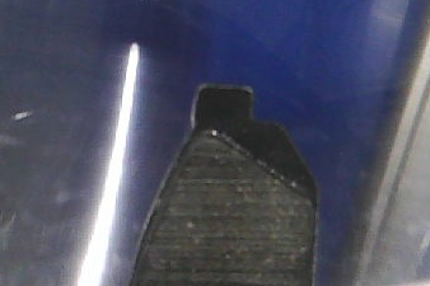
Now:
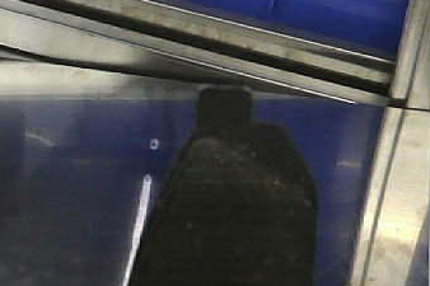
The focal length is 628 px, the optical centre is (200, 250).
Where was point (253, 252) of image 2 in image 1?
moved
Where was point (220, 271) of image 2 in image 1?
moved
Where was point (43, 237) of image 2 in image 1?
[19, 160]
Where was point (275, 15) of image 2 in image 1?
out of view
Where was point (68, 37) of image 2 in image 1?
out of view
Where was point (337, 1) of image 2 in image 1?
out of view
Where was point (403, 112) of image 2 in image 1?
out of view
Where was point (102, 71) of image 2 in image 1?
out of view
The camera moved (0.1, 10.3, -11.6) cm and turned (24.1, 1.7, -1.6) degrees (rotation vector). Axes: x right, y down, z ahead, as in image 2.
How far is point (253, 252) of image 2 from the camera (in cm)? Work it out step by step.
Same point in image 1: it moved, so can't triangulate
Estimated depth ~ 11.7 cm
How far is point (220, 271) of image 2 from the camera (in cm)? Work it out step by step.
Same point in image 1: it moved, so can't triangulate
Estimated depth ~ 11.8 cm
